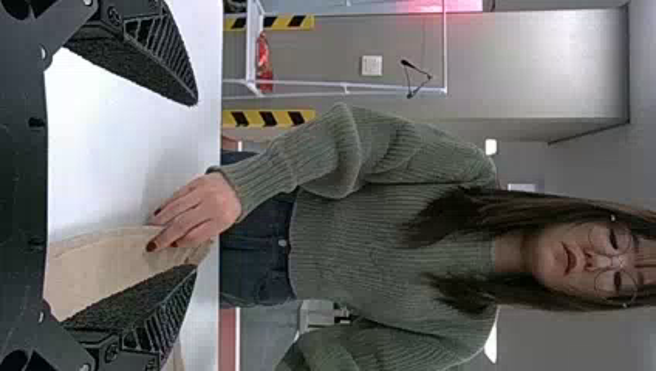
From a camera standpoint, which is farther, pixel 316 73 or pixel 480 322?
pixel 316 73

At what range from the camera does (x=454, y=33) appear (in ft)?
6.80

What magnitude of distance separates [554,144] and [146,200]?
3111 mm

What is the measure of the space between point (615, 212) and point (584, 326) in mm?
2470

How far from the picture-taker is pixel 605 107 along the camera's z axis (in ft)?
6.49

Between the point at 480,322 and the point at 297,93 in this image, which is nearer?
the point at 480,322

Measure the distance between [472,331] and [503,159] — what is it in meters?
3.49

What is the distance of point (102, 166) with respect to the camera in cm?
35.4

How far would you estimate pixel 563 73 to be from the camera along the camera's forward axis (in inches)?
78.97

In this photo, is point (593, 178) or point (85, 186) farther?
point (593, 178)

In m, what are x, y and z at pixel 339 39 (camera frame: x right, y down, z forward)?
(0.073, -0.928, 2.139)

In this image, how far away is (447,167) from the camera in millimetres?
600

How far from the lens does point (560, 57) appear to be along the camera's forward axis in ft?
6.60

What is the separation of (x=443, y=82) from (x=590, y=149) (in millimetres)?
1195

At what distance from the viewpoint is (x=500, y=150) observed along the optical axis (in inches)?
146.36

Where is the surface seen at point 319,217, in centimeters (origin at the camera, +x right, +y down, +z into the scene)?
(-1.7, 6.4, 64.5)

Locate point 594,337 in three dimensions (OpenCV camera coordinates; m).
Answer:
(1.810, 1.045, 2.253)

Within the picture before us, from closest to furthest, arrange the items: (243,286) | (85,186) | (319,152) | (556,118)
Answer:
(85,186), (319,152), (243,286), (556,118)

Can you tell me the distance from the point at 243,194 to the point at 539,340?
343.6 cm

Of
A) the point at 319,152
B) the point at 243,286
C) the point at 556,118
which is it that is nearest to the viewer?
the point at 319,152

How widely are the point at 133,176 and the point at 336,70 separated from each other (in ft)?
6.21

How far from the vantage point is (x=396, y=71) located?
2099 mm

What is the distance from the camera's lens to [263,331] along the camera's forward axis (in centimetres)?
398.4
